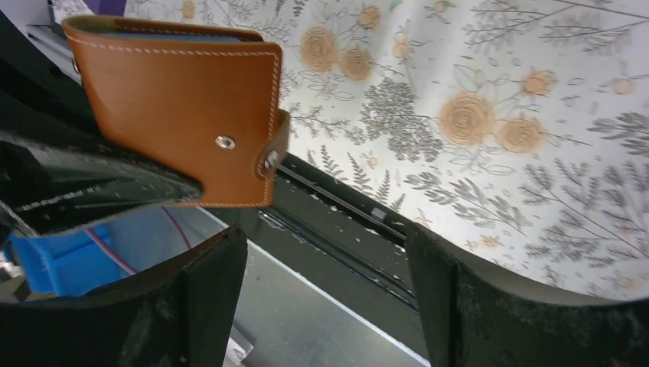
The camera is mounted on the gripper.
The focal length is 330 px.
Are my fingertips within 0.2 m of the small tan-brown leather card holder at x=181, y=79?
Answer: yes
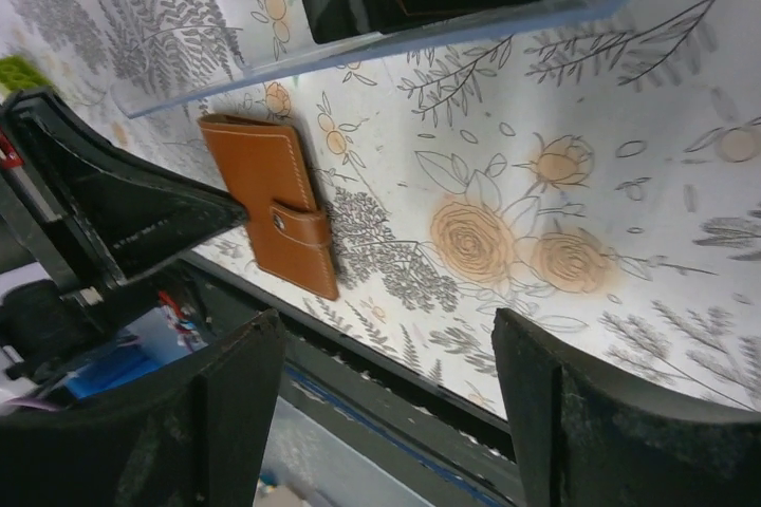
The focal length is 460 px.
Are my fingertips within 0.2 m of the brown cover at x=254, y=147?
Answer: yes
